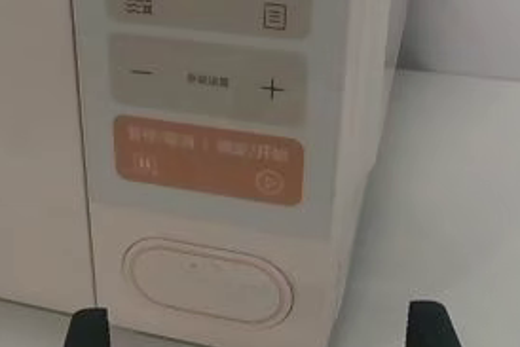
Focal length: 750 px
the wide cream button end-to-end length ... 5.8 cm
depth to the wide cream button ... 24.7 cm
